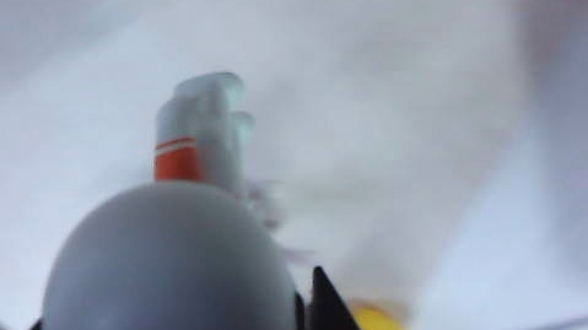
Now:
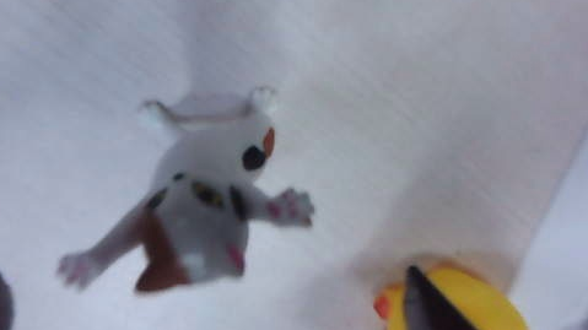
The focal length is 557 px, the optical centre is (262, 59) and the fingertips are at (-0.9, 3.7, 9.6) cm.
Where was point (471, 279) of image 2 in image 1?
[383, 317]
